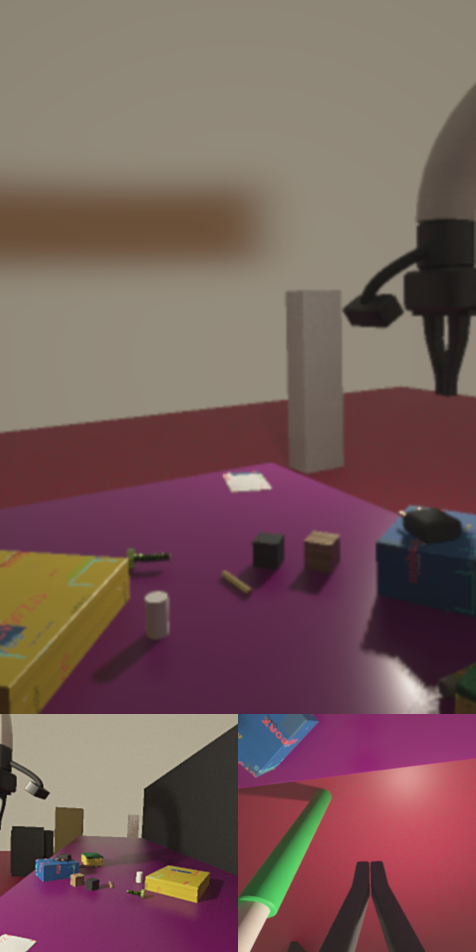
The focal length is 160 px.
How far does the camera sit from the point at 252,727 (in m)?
0.153

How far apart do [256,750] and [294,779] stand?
6.2 centimetres

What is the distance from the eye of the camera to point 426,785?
0.881 meters

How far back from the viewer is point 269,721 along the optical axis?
150 millimetres

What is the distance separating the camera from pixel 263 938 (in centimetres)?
205.7

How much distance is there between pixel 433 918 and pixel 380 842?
4.170 ft

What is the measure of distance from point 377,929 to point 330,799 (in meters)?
1.706

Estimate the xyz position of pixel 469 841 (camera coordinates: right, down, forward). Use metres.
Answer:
(0.823, 0.060, 1.085)

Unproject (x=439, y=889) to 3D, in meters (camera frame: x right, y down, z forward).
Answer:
(0.765, 0.521, 1.404)

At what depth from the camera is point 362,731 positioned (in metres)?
0.187

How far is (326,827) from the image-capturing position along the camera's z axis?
1081mm

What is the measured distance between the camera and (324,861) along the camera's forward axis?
1.264m

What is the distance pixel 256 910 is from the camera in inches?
13.76

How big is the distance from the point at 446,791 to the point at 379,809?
1.337 feet

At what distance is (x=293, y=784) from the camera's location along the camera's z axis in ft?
3.036

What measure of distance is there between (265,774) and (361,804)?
0.771m

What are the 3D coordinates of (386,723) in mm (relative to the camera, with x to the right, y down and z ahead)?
(35, -128, 181)
